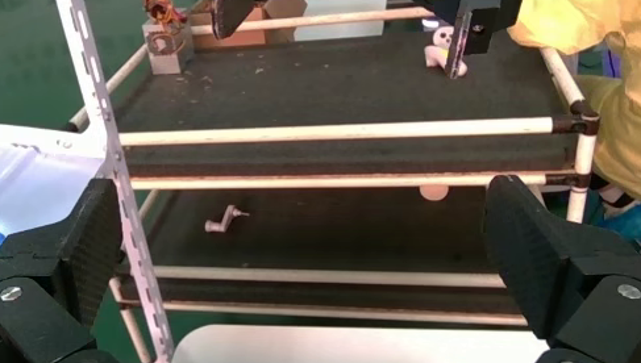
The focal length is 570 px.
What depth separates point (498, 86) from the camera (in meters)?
1.404

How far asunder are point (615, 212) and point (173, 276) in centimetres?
134.1

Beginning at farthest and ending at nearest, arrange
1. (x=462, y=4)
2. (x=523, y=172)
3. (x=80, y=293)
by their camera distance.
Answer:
(x=523, y=172) > (x=462, y=4) > (x=80, y=293)

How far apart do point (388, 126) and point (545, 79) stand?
0.484 m

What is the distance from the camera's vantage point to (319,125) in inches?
52.15

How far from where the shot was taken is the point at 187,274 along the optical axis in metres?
1.504

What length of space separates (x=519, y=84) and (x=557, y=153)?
0.928ft

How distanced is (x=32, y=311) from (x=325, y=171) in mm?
1129

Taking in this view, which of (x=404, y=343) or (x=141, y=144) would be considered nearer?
(x=404, y=343)

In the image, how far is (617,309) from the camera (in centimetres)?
10.3

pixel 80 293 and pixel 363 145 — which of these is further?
pixel 363 145

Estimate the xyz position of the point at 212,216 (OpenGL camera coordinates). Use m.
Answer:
(-0.332, -0.106, -1.732)

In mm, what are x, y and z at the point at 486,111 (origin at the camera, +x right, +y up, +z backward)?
(361, 156, -1295)

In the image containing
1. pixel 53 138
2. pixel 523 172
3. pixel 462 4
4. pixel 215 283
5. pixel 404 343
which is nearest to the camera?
pixel 462 4

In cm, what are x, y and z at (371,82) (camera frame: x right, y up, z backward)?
(13.1, 26.2, -151.6)

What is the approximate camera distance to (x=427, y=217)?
170.5 centimetres

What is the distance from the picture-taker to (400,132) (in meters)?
1.165

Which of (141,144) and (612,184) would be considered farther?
(612,184)

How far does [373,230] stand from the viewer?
165.1 cm

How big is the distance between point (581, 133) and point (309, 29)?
1140 mm

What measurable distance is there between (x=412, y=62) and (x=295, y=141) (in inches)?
20.85

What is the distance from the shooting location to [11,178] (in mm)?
603

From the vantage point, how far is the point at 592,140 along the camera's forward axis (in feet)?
3.738
